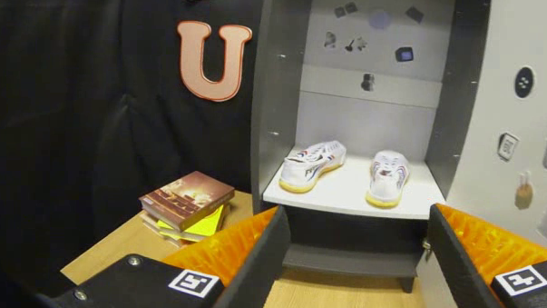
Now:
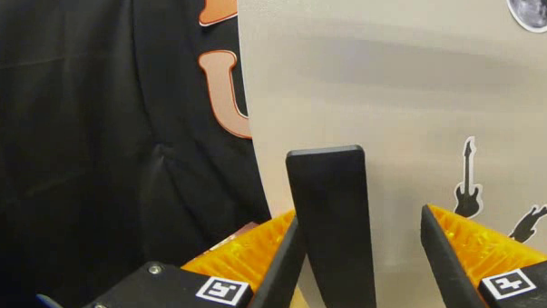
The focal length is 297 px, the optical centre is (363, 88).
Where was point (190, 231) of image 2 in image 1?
[136, 177]
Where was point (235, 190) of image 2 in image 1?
[183, 145]
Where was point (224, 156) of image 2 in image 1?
[179, 112]
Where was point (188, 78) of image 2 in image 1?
[164, 40]
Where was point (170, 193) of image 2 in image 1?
[127, 139]
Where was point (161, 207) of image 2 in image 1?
[117, 150]
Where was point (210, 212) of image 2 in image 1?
[157, 161]
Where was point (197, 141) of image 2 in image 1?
[159, 95]
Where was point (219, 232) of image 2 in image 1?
[159, 181]
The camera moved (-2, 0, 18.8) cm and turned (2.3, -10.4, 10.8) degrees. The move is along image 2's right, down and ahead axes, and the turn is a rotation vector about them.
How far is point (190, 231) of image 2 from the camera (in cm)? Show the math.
Match in image 1: (136, 177)
Lens distortion: too large to triangulate
Estimated depth ≈ 79.0 cm
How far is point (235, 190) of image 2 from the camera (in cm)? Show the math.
Match in image 1: (183, 145)
Lens distortion: too large to triangulate
Estimated depth ≈ 80.5 cm
